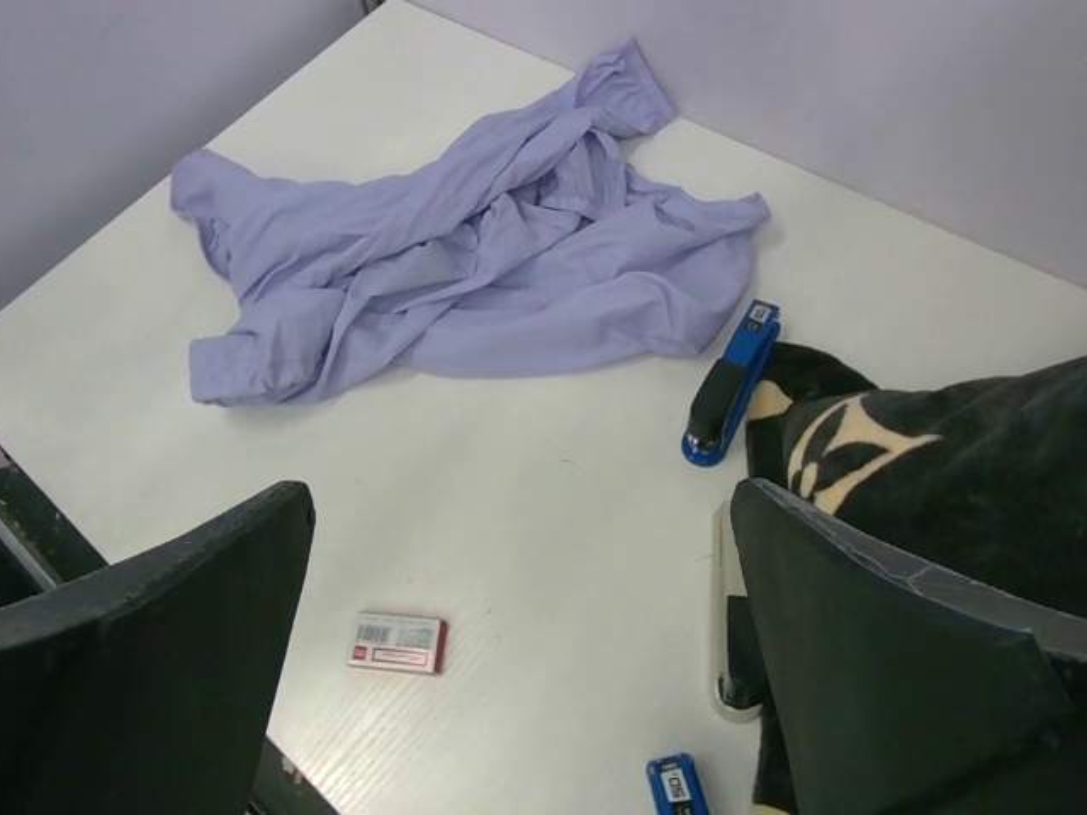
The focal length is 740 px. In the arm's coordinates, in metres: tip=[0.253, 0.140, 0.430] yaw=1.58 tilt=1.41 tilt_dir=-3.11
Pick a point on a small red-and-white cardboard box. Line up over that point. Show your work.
Small red-and-white cardboard box: at (398, 642)
Spot straight below the gripper: (600, 734)
Gap right in the image ~ -0.148 m
Gap up in the image ~ 0.064 m
Image right, in the arm's axes = (cos(yaw), sin(yaw)) = (cos(1.58), sin(1.58)) = (-0.009, 1.000)
Image up, in the arm's axes = (-sin(yaw), cos(yaw)) = (-1.000, -0.009)
Move = gap right * image right + gap up * image up = -0.148 * (-0.009, 1.000) + 0.064 * (-1.000, -0.009) = (-0.063, -0.149) m
Target = tip + move = (0.253, 0.140) + (-0.063, -0.149) = (0.190, -0.009) m
Length of the move = sqrt((-0.063)**2 + (-0.149)**2) = 0.162 m
Already lined up (within 0.02 m)? 0.162 >= 0.02, so no
